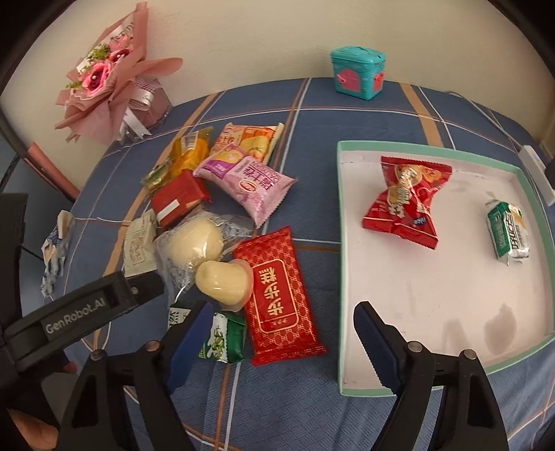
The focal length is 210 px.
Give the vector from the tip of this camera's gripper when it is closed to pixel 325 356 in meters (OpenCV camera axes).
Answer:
(0.034, 0.054, 0.022)

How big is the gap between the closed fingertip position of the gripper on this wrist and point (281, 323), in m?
0.040

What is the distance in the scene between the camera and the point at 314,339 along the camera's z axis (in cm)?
14.9

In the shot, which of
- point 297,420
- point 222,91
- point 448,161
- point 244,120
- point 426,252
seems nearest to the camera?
point 297,420

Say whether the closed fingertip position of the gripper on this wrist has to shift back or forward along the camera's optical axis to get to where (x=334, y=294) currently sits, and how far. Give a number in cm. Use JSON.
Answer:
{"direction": "forward", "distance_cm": 4.3}

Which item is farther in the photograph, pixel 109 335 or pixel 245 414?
pixel 109 335

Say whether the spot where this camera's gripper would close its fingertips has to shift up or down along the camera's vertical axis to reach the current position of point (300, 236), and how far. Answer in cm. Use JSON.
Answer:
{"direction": "up", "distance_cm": 4.4}

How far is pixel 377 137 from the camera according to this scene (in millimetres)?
233

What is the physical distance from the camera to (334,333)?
158 mm

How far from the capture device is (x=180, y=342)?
0.234ft

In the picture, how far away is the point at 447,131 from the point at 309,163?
0.233 m

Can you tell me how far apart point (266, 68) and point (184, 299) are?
0.470 m

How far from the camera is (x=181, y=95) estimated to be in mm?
423

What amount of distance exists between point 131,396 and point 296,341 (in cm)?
21.6

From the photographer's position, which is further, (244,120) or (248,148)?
(244,120)

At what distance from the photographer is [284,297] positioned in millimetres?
169

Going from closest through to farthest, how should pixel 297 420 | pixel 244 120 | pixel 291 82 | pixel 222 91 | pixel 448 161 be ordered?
pixel 297 420
pixel 448 161
pixel 244 120
pixel 291 82
pixel 222 91

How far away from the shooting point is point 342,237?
0.531 feet

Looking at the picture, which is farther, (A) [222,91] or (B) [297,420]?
(A) [222,91]

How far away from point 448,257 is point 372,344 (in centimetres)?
14.3

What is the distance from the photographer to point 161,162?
0.318m

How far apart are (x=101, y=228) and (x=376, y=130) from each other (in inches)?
19.13

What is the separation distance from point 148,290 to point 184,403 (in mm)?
125

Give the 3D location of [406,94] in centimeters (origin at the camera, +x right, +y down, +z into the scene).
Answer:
(23.4, -28.1, 27.5)

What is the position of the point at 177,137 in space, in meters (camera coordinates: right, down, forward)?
(-0.206, -0.210, 0.347)

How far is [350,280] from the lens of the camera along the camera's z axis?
6.75 inches

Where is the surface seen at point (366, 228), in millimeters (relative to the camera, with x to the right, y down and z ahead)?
(79, -14, 187)
